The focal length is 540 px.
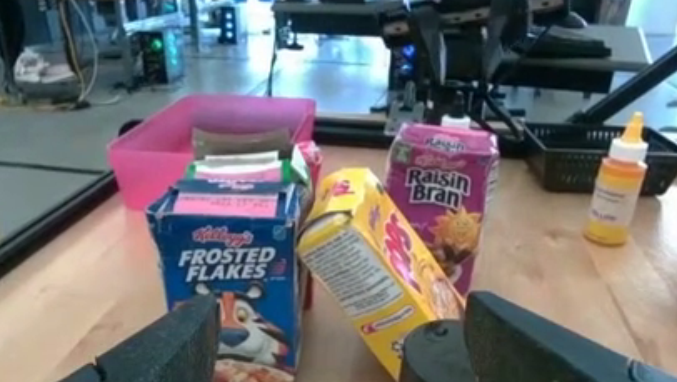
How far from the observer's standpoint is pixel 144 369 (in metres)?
0.07

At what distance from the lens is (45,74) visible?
4.39 m

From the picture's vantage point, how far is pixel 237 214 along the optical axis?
0.889 feet

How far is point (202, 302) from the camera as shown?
98 millimetres

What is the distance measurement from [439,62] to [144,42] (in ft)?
16.01

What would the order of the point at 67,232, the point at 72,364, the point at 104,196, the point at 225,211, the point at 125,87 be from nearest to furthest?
the point at 225,211, the point at 72,364, the point at 67,232, the point at 104,196, the point at 125,87

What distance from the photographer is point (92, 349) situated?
0.35 metres

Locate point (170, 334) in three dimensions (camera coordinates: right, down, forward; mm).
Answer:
(-26, 23, 82)

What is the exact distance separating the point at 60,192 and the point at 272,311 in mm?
2774

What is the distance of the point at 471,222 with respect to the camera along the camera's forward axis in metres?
0.40

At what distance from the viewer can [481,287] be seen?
44.1cm

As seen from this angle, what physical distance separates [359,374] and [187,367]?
10.81 inches

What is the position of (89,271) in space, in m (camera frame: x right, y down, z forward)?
(-0.212, 0.068, 0.439)

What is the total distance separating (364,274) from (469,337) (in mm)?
185

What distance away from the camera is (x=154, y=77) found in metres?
4.94

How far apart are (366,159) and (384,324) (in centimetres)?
42.7

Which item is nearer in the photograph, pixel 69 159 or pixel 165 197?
pixel 165 197

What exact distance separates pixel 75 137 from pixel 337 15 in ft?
9.57

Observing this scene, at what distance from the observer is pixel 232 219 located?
0.887ft

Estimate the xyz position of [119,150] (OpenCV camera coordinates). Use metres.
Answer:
(-0.219, -0.040, 0.522)

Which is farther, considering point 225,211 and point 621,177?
point 621,177

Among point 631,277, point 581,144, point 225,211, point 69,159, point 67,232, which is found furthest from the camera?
point 69,159

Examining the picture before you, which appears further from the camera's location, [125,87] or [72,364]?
[125,87]
